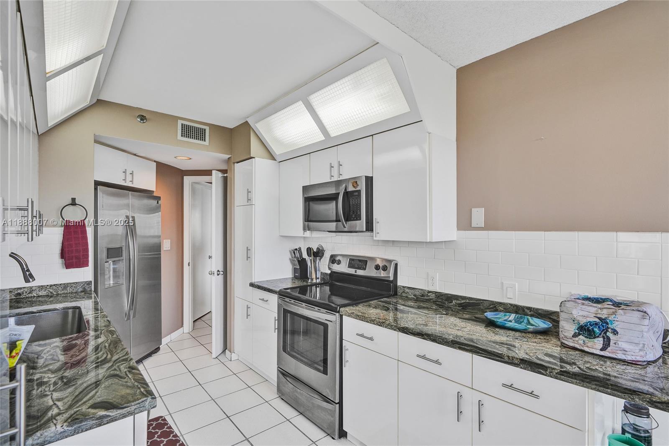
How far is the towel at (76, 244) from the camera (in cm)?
239.8
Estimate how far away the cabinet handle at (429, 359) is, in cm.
157.7
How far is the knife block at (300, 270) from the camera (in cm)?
315.2
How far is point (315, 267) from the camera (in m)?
2.940
